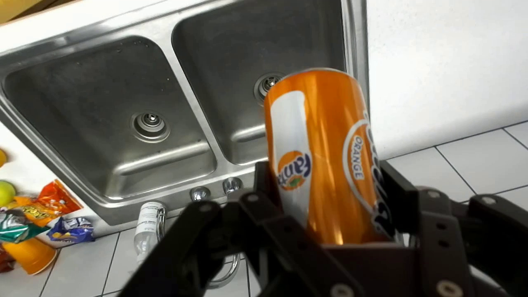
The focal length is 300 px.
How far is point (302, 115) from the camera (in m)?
0.146
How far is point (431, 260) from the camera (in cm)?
7.9
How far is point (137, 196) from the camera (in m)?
0.893
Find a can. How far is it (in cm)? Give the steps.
Position in the image: (321, 149)
Edge pixels: (272, 172), (375, 148)
Size in the image = sqrt((375 - 272)**2 + (172 - 148)**2) = 106 px
Actual size ~ 5.1 cm
Depth = focal length * actual size / size in the image = 300 * 5.1 / 106 = 14.4 cm
